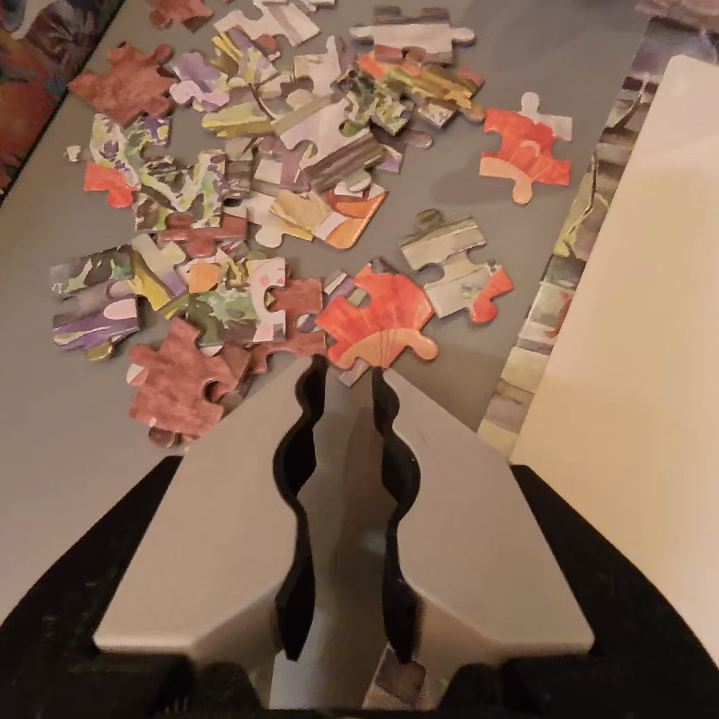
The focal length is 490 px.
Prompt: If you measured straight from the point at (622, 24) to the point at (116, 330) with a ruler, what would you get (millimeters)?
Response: 237 millimeters

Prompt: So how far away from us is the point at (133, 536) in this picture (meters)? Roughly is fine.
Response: 0.08 meters

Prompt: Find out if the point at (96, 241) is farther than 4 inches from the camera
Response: yep

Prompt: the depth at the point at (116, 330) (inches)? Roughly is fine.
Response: 7 inches

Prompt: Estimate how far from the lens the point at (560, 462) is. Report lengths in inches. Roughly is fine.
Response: 6 inches

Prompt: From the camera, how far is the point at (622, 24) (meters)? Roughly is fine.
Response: 0.22 meters

